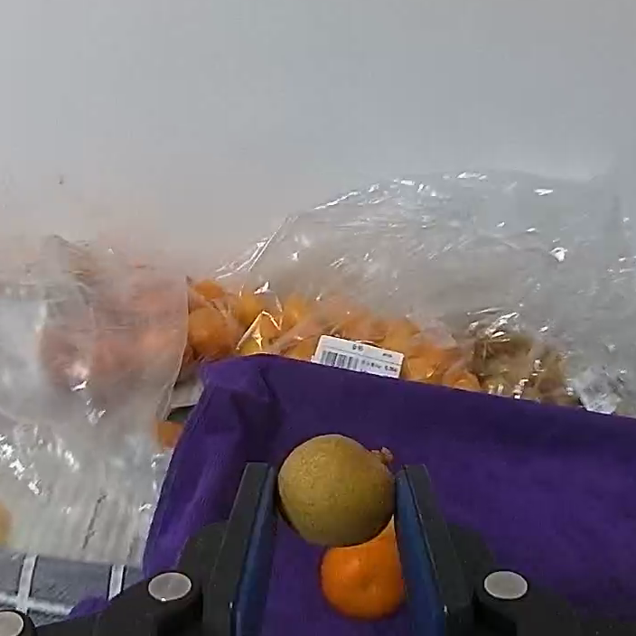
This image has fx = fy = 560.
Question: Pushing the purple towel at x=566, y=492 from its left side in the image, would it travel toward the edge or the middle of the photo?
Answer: the edge

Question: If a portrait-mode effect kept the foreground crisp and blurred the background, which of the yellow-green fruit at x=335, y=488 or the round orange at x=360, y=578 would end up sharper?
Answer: the yellow-green fruit

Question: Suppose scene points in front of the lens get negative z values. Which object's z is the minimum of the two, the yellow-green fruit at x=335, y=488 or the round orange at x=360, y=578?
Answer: the round orange

